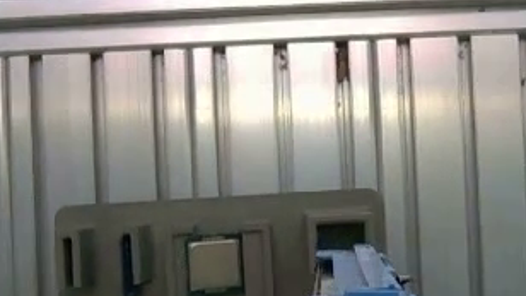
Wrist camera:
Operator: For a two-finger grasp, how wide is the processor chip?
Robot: 3.1 cm
